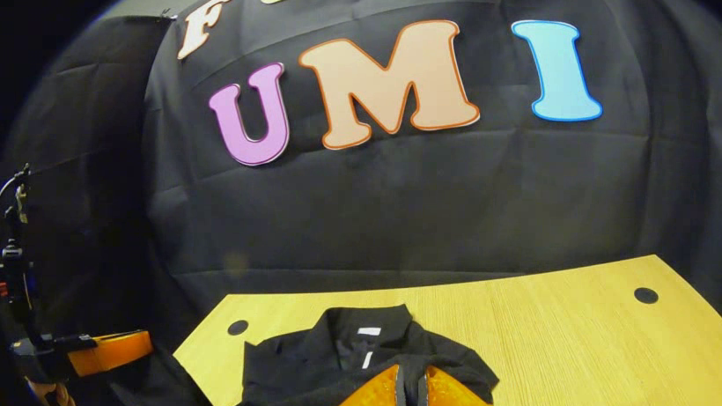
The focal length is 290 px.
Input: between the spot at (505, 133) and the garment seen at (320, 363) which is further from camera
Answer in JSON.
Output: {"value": "spot at (505, 133)"}
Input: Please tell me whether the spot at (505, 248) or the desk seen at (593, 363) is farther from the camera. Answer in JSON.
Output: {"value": "spot at (505, 248)"}
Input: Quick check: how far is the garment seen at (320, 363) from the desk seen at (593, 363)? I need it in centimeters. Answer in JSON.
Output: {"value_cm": 39.9}
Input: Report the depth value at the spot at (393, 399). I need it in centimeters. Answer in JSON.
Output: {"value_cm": 9.1}
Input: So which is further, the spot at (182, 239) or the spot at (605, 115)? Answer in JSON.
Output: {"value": "spot at (182, 239)"}
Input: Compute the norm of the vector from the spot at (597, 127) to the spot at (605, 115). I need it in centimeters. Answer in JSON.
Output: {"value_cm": 4.1}
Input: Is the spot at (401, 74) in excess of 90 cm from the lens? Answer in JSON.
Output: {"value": false}
